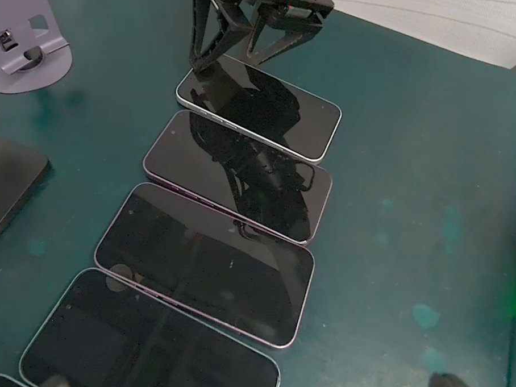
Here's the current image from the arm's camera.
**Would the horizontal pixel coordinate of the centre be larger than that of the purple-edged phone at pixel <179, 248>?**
Yes

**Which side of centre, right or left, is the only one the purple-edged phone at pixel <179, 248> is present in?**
Left

